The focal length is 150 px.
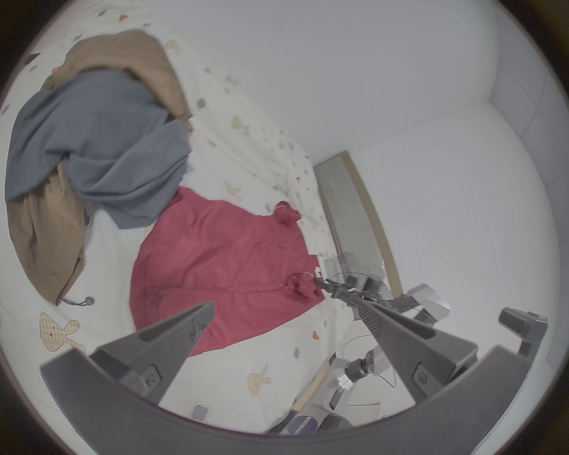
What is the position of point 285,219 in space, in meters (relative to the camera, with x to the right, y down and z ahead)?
(0.005, -0.033, 0.616)

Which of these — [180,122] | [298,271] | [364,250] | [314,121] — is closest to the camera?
[180,122]

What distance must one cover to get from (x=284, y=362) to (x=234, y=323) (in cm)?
22.2

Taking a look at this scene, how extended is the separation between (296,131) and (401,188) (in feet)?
3.389

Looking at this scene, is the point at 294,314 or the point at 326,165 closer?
the point at 294,314

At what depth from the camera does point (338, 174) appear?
137.0 cm

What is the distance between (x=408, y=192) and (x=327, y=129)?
88.7 centimetres

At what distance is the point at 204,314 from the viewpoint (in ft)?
0.246

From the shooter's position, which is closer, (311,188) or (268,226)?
(268,226)

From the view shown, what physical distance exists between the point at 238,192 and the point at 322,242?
691mm

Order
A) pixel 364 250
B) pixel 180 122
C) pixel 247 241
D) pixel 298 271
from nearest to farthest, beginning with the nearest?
pixel 180 122 < pixel 247 241 < pixel 298 271 < pixel 364 250

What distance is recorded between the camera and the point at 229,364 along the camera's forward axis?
0.800 ft

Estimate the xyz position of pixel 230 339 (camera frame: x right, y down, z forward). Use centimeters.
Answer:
(-11.2, 23.2, 26.8)

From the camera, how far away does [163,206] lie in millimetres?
232

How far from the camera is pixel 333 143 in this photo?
1235 millimetres

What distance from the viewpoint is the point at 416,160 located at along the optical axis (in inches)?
42.88

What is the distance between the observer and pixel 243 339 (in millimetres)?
292

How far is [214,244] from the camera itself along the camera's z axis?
324 millimetres

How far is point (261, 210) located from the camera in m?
0.555

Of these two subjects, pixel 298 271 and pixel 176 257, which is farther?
pixel 298 271

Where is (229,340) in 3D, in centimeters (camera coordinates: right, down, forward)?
(-11.3, 23.3, 26.4)

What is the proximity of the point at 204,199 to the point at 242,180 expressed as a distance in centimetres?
21.0

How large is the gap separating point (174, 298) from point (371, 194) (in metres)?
1.520
